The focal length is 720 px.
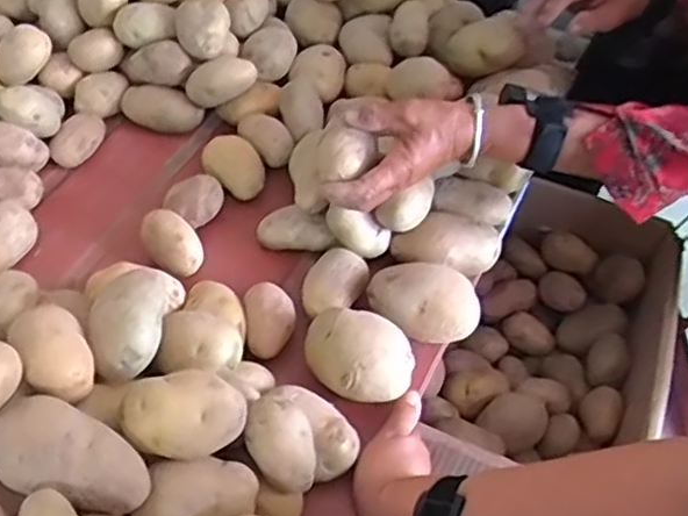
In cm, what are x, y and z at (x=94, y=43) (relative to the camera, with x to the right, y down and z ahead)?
(-27.2, -23.4, 77.6)

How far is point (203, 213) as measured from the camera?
2.310 feet

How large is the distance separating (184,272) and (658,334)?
53.9 cm

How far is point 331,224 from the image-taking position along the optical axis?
2.188ft

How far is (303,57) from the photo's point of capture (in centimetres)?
80.0

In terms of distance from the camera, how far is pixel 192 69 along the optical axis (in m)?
0.772

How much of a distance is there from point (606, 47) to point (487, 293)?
1.186 feet

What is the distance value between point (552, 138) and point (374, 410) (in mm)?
257

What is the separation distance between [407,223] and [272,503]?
271 millimetres

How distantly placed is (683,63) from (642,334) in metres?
0.322

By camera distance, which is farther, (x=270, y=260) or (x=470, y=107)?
(x=270, y=260)

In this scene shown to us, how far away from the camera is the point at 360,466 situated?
1.844 ft

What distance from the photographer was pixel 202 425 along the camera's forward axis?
1.582ft

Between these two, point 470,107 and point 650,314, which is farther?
point 650,314

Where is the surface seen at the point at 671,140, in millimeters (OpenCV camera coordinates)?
(243, -88, 560)

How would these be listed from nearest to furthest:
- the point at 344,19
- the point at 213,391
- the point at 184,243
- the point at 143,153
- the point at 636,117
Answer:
1. the point at 213,391
2. the point at 636,117
3. the point at 184,243
4. the point at 143,153
5. the point at 344,19

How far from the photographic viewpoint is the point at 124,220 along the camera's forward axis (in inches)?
28.75

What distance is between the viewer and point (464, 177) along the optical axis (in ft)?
2.383

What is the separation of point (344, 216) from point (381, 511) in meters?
0.257

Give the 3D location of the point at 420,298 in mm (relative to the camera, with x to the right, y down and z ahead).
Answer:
(64, 34, 617)

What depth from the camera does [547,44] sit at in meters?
0.757

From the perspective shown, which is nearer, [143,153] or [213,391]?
[213,391]

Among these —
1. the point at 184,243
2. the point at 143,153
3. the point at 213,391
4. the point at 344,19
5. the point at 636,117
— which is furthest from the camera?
the point at 344,19
